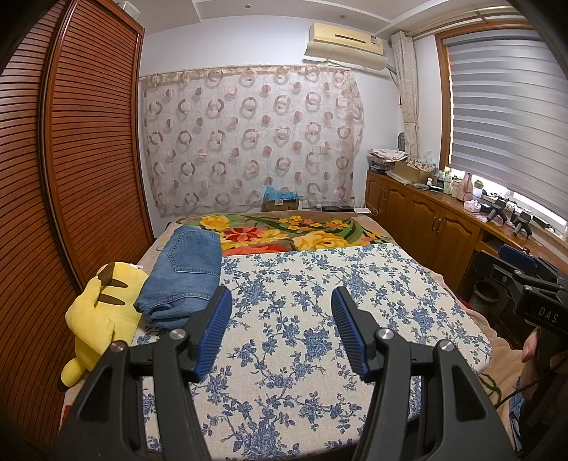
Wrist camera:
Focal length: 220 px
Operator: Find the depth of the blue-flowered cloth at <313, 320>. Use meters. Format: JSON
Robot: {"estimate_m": 0.37}
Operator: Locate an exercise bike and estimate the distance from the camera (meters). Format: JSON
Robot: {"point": null, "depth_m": null}
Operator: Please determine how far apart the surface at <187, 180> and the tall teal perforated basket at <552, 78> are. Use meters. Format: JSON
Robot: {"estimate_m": null}
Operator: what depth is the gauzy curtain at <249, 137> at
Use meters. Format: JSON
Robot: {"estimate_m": 1.95}
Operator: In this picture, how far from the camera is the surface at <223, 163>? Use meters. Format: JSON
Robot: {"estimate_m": 2.01}
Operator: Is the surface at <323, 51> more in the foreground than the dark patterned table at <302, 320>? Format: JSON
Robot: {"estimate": null}
